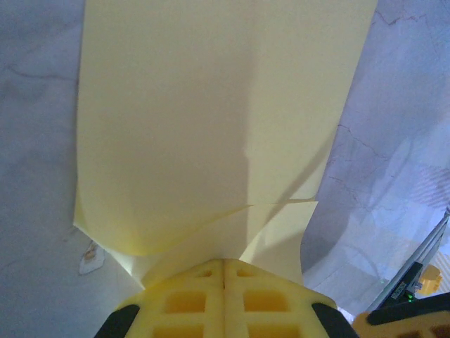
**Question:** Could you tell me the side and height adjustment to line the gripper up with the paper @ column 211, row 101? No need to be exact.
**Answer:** Correction is 0 cm left and 6 cm up.

